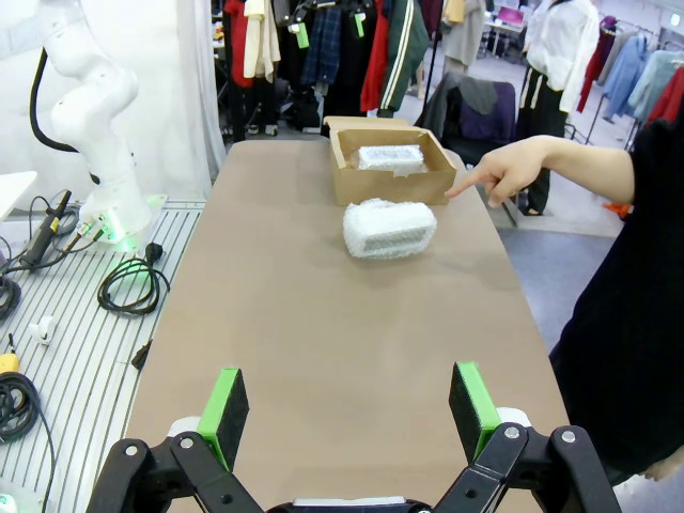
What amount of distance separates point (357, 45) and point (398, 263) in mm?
1332

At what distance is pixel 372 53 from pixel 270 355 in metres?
1.53

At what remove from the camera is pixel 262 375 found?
49.5 cm

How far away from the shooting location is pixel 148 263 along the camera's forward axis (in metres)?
0.78

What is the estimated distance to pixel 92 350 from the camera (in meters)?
0.63

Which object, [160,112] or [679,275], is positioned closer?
[679,275]

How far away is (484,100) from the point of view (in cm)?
228.0

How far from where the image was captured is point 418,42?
1.56 meters

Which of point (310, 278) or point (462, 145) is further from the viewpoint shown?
point (462, 145)

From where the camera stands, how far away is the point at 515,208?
2442mm

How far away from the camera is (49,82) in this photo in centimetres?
114.0

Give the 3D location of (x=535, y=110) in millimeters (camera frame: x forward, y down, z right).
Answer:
(2043, -945, 1174)

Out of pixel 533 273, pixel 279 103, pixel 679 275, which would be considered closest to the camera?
pixel 679 275

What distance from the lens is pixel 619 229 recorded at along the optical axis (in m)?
2.40

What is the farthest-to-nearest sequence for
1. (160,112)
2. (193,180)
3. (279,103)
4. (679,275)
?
(279,103) > (193,180) > (160,112) > (679,275)

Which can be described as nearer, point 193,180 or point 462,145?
point 193,180

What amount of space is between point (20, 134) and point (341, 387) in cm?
177.5

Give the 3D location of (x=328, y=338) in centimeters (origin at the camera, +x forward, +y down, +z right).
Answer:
(54.6, 10.3, -2.1)

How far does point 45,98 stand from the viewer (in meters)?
1.18

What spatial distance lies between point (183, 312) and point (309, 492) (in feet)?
1.07

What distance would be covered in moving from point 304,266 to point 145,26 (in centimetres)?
115.7

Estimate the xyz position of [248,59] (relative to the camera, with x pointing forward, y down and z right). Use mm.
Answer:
(1654, -991, -454)

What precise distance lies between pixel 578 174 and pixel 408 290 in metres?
0.33
